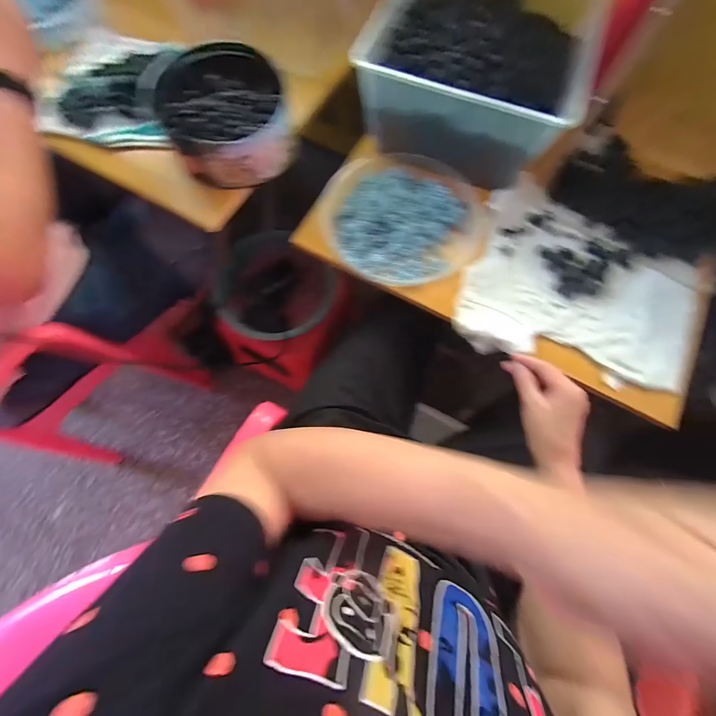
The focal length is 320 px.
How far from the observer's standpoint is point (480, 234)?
1.617ft

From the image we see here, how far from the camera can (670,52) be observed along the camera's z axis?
1.649 ft

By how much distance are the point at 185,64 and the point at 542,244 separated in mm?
582

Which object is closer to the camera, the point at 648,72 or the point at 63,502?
the point at 648,72

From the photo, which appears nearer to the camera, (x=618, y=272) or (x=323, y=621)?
(x=323, y=621)

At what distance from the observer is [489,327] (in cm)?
45.5

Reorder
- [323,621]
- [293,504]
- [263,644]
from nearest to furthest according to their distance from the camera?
[263,644] < [323,621] < [293,504]

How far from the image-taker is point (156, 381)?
0.91 metres

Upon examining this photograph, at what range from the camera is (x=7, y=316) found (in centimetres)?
45.0

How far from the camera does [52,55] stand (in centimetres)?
52.7

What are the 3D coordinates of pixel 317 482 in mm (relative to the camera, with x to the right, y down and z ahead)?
(-32, 98, 251)

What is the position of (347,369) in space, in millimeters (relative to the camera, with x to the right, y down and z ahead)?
(-16, 17, 488)

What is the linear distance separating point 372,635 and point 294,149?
1.893 feet

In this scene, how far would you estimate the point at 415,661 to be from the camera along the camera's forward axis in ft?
0.66

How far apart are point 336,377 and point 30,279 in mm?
430

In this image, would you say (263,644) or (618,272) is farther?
(618,272)

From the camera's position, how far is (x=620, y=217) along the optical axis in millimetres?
506

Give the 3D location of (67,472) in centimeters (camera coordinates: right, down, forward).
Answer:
(-77.0, 30.4, 84.6)

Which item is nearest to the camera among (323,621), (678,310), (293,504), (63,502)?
(323,621)

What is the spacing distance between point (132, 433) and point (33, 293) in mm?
571

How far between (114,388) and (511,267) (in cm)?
103.6

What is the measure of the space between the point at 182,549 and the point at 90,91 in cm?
70.9

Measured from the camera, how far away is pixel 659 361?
449mm
